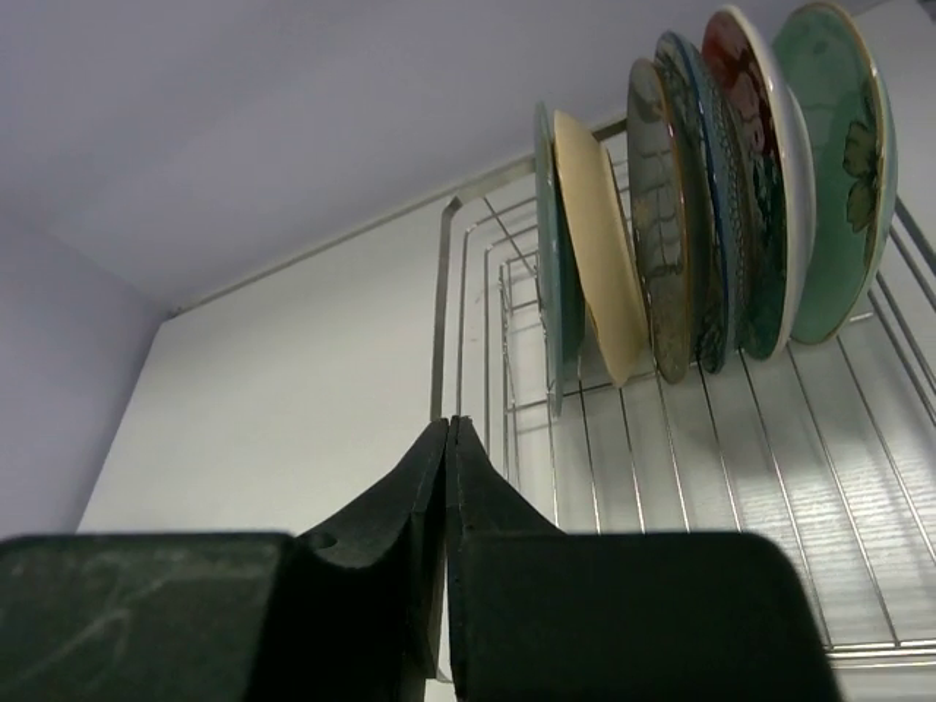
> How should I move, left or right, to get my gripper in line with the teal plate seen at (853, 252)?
right
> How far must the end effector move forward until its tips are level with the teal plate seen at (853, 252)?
~0.132 meters
